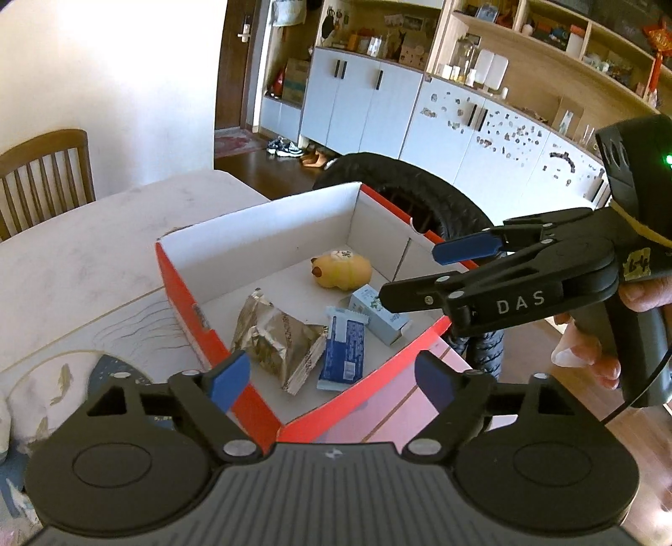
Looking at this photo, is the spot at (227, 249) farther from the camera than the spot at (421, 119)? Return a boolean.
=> False
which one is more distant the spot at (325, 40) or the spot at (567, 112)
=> spot at (325, 40)
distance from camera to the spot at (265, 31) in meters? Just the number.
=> 2.13
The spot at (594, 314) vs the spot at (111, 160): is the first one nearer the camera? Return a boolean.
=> True
